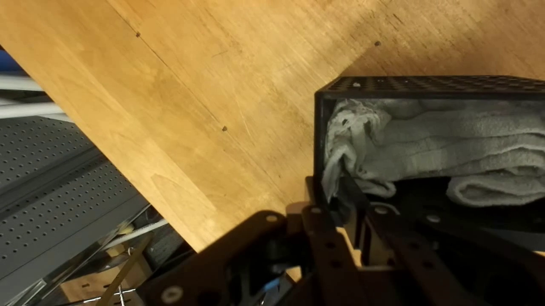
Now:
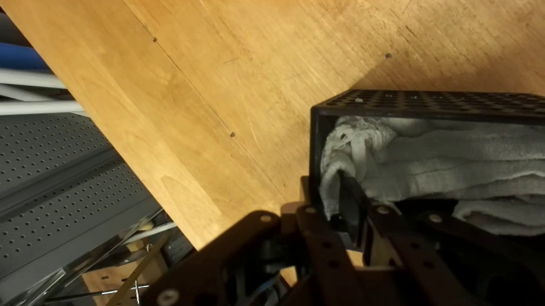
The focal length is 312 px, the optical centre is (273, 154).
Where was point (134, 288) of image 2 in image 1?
[118, 293]
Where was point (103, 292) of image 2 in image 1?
[84, 301]
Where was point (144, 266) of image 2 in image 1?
[126, 270]
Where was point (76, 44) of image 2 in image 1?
[51, 41]
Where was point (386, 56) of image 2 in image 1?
[375, 44]
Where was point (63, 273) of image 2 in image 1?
[43, 283]
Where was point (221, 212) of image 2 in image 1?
[216, 207]
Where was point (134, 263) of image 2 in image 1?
[116, 268]
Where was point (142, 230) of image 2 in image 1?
[122, 234]
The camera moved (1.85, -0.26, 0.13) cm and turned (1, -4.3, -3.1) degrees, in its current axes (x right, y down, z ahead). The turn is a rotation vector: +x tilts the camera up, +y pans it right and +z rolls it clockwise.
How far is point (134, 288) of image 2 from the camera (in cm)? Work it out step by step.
Same point in image 1: (118, 293)
Lens distortion: small
Corrected for the turn = (118, 293) rotated by (-1, 4.3, 3.1) degrees = (138, 287)
Shift in x = 138 - 134 = 4 px, too small to triangulate
Depth ≈ 144.4 cm
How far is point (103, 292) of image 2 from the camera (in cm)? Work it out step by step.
Same point in image 1: (84, 301)
Lens distortion: small
Corrected for the turn = (84, 301) rotated by (-1, 4.3, 3.1) degrees = (106, 292)
Shift in x = 106 - 103 = 3 px, too small to triangulate
Depth ≈ 162.0 cm
